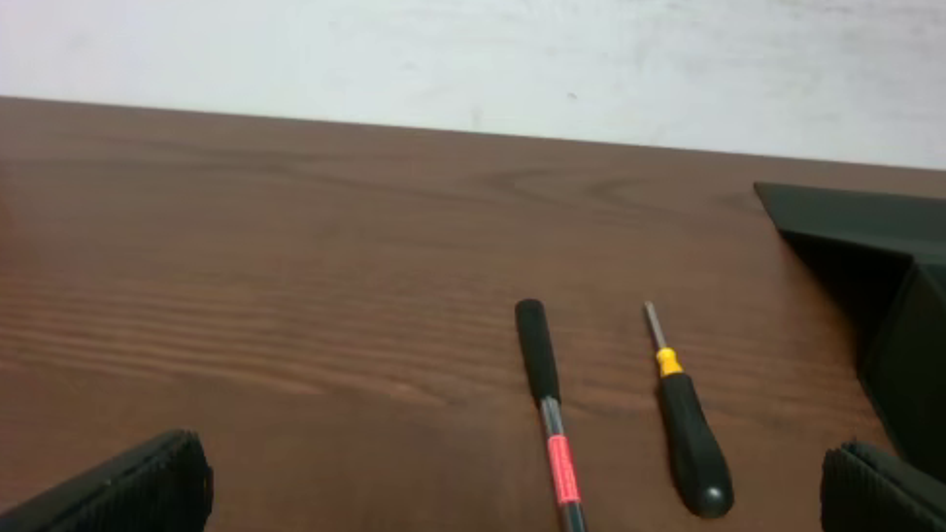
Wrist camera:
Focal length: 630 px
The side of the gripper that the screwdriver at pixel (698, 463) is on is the right.
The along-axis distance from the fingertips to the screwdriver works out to 138 mm.
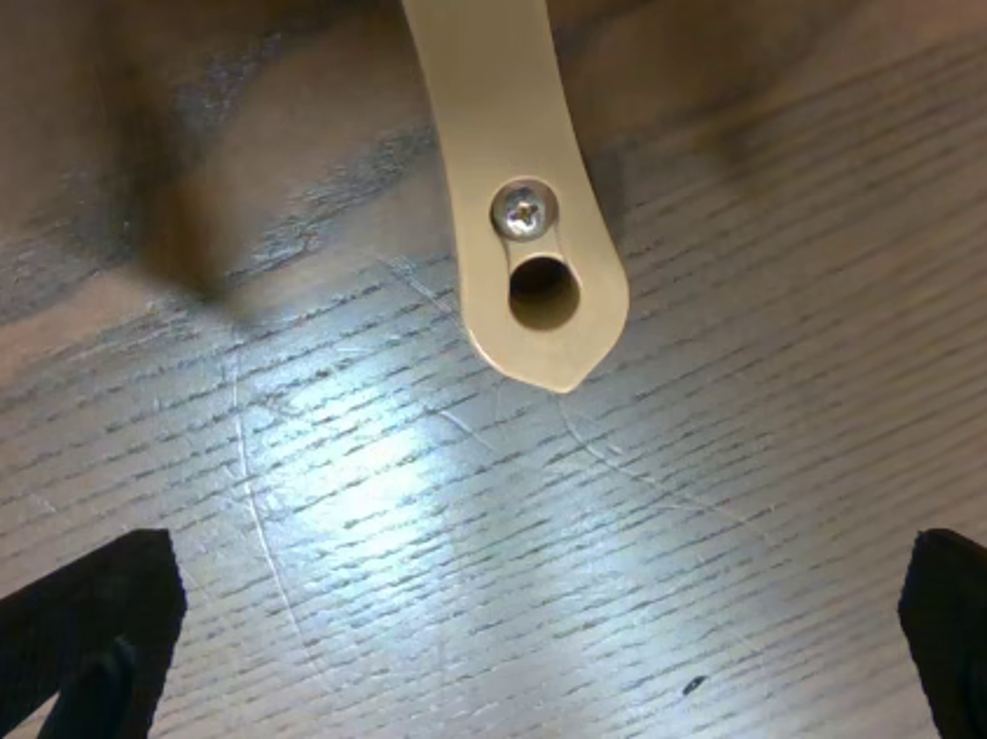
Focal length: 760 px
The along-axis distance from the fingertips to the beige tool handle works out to 33 mm.
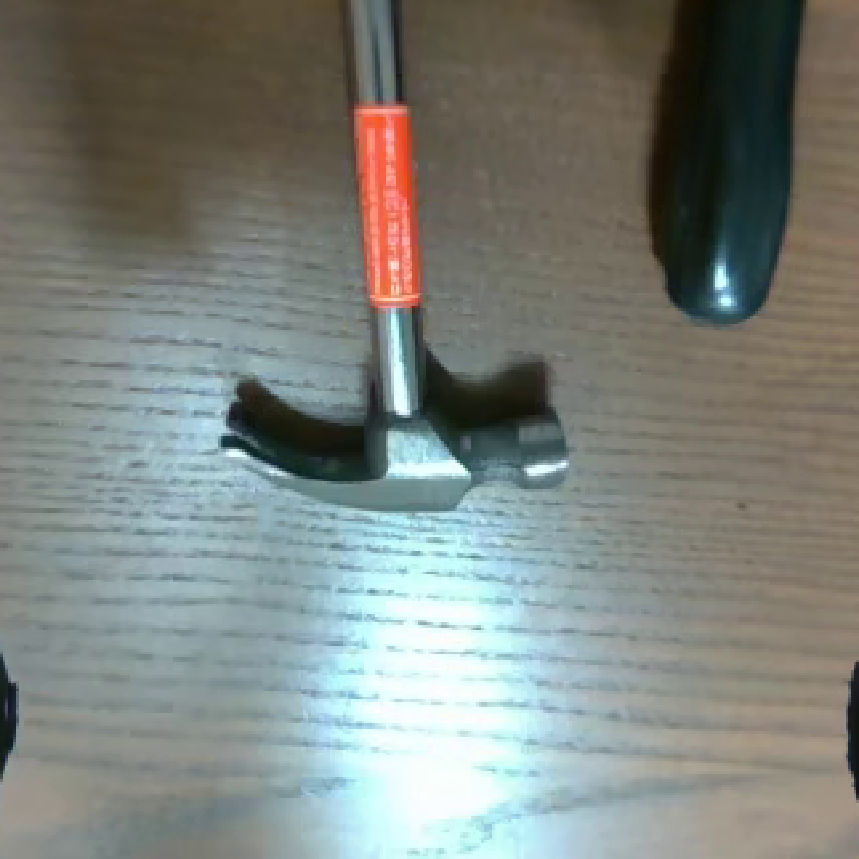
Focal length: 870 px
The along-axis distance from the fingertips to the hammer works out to 71 mm.
